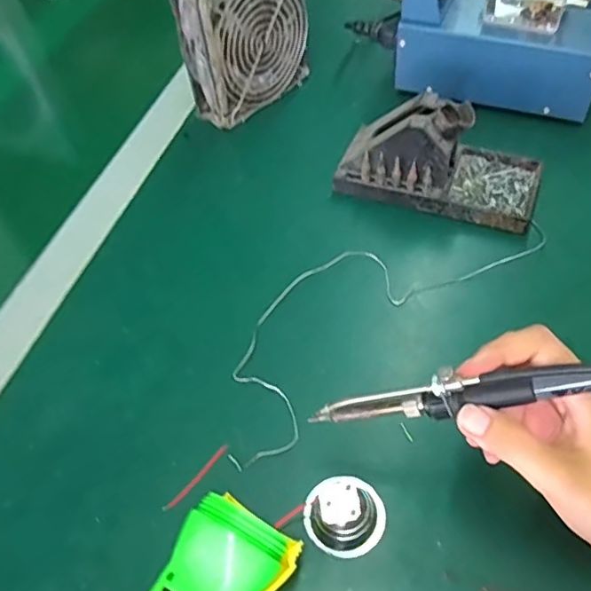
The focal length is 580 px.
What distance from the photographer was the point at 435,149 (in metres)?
0.438

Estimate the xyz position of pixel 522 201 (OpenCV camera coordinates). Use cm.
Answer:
(18.2, -7.5, 46.1)

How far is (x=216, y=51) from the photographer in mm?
501

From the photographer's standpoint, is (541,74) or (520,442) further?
(541,74)

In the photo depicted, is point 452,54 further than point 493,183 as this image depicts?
Yes

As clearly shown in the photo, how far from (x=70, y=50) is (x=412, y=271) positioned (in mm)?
989

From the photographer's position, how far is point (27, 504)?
34.7 centimetres

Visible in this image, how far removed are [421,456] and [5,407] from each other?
0.267 m

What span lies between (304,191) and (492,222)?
0.529 ft

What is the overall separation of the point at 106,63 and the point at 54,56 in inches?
4.27

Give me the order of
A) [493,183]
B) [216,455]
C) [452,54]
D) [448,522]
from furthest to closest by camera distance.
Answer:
[452,54], [493,183], [216,455], [448,522]

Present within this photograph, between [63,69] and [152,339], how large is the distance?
947 millimetres

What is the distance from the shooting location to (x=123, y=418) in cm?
37.7

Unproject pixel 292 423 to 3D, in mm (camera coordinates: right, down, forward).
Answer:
(-2, 81, 364)

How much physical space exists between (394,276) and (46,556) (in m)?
0.285

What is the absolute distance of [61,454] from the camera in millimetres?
364

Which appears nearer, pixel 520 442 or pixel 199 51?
pixel 520 442

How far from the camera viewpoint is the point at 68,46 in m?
1.148

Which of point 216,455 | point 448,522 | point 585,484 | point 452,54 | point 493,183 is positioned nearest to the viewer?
point 585,484

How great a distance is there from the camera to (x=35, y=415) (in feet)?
1.254

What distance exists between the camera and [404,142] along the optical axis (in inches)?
17.41

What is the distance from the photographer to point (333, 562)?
0.314 metres

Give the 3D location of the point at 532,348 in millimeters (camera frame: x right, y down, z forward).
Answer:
(115, 26, 275)
